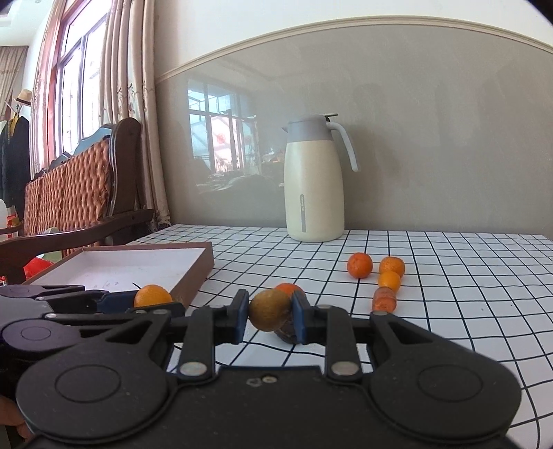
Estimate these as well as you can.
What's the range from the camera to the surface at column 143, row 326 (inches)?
about 3.1 inches
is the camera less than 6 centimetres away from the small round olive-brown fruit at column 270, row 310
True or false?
false
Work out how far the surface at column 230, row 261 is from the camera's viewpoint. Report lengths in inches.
about 18.9 inches
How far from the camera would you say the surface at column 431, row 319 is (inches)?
about 9.5 inches
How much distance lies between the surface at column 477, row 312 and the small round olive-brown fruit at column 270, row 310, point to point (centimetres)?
about 27.6 centimetres
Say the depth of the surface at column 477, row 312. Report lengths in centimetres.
about 22.5 centimetres
